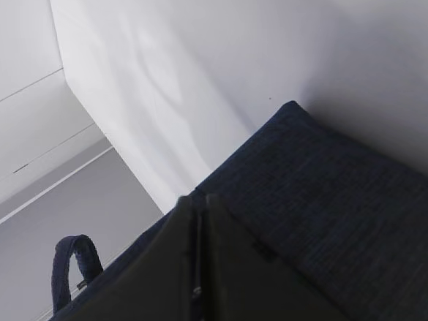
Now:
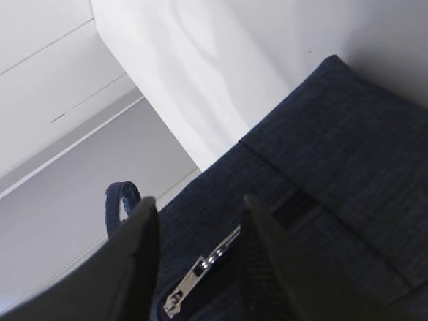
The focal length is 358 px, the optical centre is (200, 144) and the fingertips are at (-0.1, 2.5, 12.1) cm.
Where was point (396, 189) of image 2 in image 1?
[357, 238]
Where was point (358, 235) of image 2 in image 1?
[321, 290]
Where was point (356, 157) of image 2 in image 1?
[316, 204]
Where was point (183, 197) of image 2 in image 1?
[132, 252]
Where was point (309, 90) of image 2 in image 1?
[267, 135]
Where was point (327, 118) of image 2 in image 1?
[285, 163]
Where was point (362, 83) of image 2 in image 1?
[320, 128]
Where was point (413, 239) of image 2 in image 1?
[378, 293]
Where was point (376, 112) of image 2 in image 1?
[334, 156]
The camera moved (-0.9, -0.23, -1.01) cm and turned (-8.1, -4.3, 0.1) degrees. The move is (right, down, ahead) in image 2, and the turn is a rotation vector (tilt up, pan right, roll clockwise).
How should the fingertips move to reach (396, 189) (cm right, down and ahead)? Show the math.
Match in image 1: (357, 238)
Lens distortion: small, but the shift is too small to rely on once the turn is undone
Estimated depth: about 15.2 cm
Right of the camera = (x - centre x) * depth / focal length = (396 - 200) * 15.2 / 358 = 8.3 cm
Down from the camera = (y - centre y) * depth / focal length = (189 - 144) * 15.2 / 358 = 1.9 cm
Offset = (right, down, depth) - fingertips = (8.3, 1.9, 15.2) - (-0.1, 2.5, 12.1) = (8.4, -0.6, 3.1) cm
Is that point where the fingertips would close? no
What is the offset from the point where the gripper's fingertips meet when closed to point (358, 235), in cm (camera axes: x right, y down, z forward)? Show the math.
Match in image 1: (321, 290)
Lens distortion: small
With the camera's turn undone = (321, 290) rotated by (8.1, 4.3, -0.1) degrees = (346, 237)
Shift in x = 346 - 358 = -12 px
Pixels from centre = 346 - 200 = 146 px
Depth = (focal length * move right - pixels from centre * move ahead) / shift = (358 * (-0.9) - 146 * (-1.01)) / (-12) = (-322.2 - (-147.46)) / (-12) = -174.74 / (-12) = 14.6 cm
Right of the camera = (x - centre x) * depth / focal length = (358 - 200) * 14.6 / 358 = 6.4 cm
Down from the camera = (y - centre y) * depth / focal length = (235 - 144) * 14.6 / 358 = 3.7 cm
Offset = (right, down, depth) - fingertips = (6.4, 3.7, 14.6) - (-0.1, 2.5, 12.1) = (6.5, 1.2, 2.5) cm
Is that point where the fingertips would close? no
